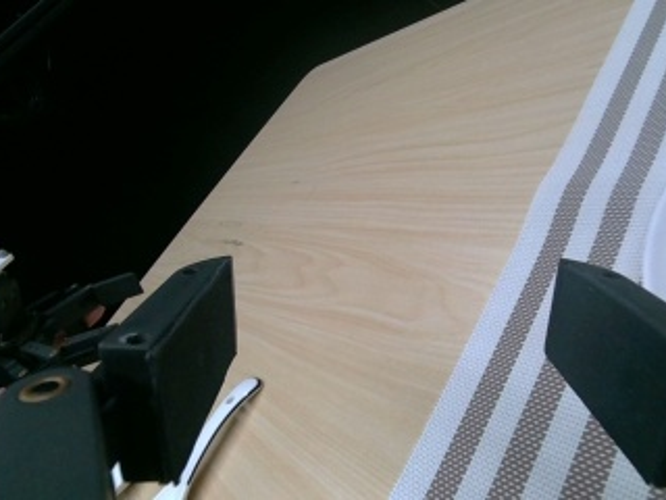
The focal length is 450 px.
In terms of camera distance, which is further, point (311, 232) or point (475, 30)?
point (475, 30)

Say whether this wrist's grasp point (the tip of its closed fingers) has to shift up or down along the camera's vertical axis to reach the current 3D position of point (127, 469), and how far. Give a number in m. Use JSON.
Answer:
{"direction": "down", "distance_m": 0.028}

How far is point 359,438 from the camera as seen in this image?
21.4cm

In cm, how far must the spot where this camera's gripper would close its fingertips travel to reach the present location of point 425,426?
11.2

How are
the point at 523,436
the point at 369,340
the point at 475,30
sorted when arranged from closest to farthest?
the point at 523,436
the point at 369,340
the point at 475,30

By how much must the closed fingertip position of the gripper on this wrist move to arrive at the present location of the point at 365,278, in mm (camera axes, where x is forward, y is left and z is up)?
(177, -8, -11)

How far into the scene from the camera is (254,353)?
31.8 cm

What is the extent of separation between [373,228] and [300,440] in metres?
0.148

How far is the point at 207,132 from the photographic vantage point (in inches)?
49.02

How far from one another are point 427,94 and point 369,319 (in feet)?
0.750

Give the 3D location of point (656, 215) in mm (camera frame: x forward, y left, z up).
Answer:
(165, -121, 13)

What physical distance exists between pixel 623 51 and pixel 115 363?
12.36 inches

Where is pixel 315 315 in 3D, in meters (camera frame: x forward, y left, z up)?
(0.298, 0.011, -0.043)

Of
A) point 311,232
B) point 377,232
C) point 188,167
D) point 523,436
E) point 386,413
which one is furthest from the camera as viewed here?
point 188,167

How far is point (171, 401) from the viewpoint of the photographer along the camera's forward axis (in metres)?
0.071

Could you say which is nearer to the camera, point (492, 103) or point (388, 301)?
point (388, 301)

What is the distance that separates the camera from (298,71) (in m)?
1.360

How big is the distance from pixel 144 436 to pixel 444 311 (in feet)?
0.592

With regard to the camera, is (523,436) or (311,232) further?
(311,232)

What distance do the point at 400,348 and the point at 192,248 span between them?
377 mm

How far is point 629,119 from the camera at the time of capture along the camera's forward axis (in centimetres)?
22.6

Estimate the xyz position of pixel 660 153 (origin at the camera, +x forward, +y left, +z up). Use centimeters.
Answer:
(20.1, -15.0, 4.4)

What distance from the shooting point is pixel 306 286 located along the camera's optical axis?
1.074 feet

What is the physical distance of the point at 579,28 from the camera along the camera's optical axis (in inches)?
12.04

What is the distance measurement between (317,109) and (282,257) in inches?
10.44

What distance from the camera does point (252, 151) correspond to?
0.646m

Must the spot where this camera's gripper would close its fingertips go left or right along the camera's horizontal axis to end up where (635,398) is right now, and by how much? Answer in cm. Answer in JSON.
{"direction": "right", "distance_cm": 3.8}
